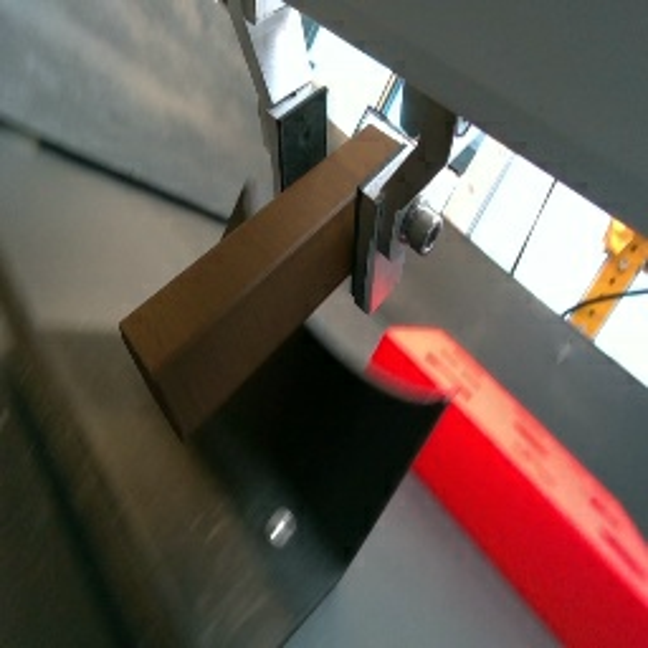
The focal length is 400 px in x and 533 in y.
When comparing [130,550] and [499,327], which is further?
[499,327]

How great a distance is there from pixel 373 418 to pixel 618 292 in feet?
1.75

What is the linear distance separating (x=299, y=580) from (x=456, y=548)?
0.475ft

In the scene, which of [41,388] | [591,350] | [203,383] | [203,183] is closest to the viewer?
[203,383]

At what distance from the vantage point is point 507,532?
0.833 feet

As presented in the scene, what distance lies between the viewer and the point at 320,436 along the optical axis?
6.43 inches

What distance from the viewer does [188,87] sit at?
0.40 m

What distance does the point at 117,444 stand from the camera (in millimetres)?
131

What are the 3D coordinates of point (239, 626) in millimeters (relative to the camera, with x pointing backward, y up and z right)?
(-113, -66, -22)

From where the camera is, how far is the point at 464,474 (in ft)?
0.87

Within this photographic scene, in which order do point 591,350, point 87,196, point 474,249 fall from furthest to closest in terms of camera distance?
point 474,249 → point 591,350 → point 87,196

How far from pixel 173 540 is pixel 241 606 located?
0.084 feet

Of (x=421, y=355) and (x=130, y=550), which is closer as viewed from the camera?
(x=130, y=550)

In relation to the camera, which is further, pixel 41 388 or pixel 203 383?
pixel 41 388

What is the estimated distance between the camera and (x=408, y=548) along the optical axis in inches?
8.28

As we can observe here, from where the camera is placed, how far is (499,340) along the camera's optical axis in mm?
529

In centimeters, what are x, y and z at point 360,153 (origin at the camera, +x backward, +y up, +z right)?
(-13.3, 4.3, 1.5)

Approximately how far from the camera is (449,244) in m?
0.57

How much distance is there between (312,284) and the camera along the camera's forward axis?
0.12 metres

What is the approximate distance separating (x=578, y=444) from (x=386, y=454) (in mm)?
444

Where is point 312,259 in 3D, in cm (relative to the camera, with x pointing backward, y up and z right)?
(-11.9, 1.5, -0.1)

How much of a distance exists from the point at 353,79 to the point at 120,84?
2484 millimetres

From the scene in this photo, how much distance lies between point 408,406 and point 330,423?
33mm
